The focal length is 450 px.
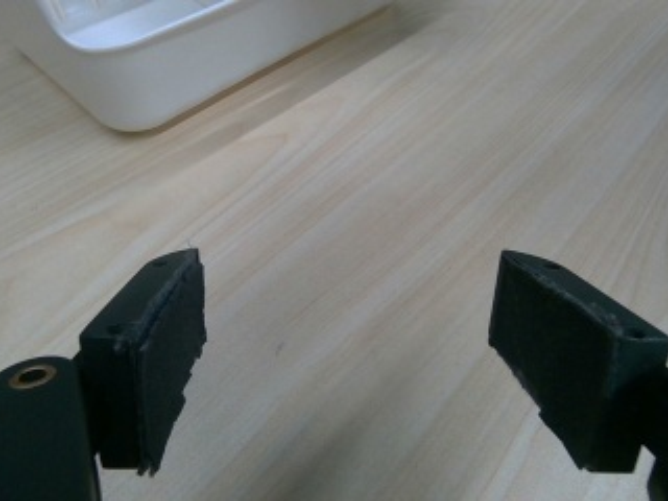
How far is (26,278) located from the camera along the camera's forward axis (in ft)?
0.545

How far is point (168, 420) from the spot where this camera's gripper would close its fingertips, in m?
0.054

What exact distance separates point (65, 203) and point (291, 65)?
14.0cm

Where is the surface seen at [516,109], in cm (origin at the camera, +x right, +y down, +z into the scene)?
(9.6, -7.4, 24.4)

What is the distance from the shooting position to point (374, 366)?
6.21 inches

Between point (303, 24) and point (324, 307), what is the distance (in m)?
0.158

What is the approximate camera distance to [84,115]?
220 mm

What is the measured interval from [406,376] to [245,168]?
0.116 metres

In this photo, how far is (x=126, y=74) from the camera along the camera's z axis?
0.180 meters

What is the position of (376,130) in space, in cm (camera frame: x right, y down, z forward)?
(2.1, -6.0, 22.7)

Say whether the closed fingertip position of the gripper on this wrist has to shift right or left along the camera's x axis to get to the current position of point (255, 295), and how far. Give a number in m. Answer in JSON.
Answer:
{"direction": "left", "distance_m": 0.033}

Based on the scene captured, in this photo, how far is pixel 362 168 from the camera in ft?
0.696

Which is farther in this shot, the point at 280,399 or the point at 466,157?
the point at 466,157

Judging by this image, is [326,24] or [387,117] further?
[326,24]

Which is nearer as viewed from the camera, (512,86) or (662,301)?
(662,301)

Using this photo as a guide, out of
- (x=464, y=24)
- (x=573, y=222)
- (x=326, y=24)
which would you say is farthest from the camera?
(x=464, y=24)

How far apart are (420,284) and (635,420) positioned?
0.108 metres

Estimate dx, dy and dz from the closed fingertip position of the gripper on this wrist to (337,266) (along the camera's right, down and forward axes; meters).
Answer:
(-0.002, -0.001, 0.066)

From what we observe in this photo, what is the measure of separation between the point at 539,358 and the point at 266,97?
19.6 centimetres

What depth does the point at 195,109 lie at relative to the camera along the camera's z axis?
228 mm

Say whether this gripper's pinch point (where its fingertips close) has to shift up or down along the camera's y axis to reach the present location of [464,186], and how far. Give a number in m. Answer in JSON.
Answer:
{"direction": "up", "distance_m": 0.037}

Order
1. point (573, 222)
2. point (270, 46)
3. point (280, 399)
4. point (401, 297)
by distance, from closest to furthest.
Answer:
point (280, 399), point (401, 297), point (573, 222), point (270, 46)

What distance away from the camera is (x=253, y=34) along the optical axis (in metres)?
0.215

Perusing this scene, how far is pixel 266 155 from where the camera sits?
0.698 ft

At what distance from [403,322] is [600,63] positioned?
0.713 ft

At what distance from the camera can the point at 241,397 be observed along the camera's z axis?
14.8 centimetres

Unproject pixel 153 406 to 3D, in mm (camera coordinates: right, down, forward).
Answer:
(-28, 24, 69)
